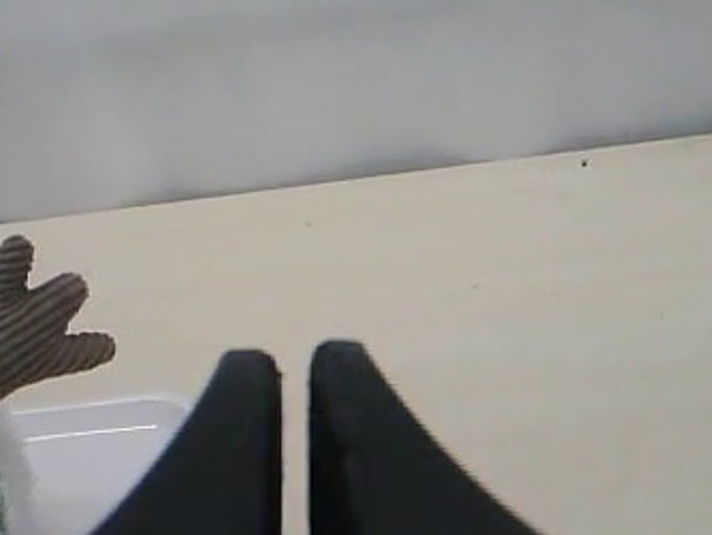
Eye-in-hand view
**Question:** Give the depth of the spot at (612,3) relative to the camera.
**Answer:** 694 mm.

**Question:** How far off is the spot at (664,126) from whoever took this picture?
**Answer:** 740 mm.

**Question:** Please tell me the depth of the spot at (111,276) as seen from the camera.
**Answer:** 643 mm.

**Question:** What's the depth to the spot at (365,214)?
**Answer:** 684 mm.

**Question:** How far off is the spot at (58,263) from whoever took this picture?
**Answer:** 666 mm.

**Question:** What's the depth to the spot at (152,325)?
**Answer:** 586 mm.

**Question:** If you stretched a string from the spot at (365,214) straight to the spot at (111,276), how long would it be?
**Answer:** 167 mm.

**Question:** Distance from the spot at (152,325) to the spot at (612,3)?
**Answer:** 364 mm.

